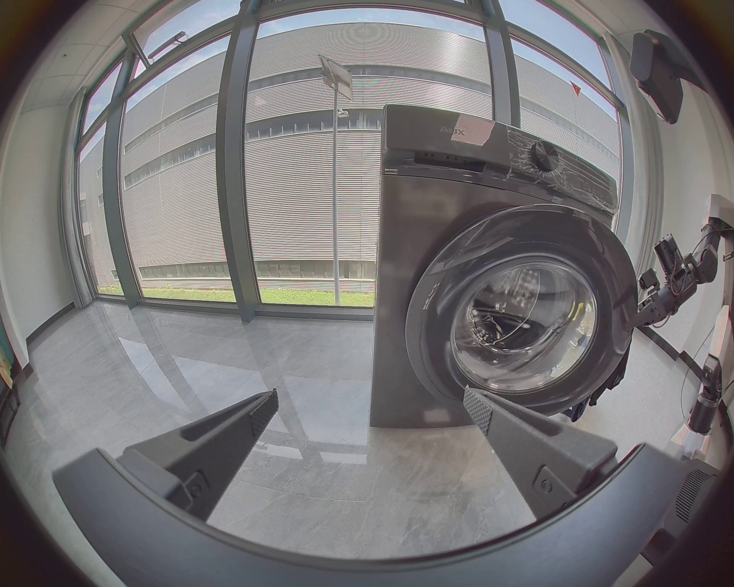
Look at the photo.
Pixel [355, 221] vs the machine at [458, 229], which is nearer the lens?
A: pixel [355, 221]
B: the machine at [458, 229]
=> B: the machine at [458, 229]
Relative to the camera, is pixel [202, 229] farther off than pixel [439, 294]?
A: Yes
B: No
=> A: Yes
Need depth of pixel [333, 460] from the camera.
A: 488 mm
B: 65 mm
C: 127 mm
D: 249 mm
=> A: 488 mm
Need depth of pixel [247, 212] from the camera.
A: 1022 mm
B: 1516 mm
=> A: 1022 mm
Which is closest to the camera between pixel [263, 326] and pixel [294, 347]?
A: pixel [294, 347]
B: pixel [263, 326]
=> A: pixel [294, 347]
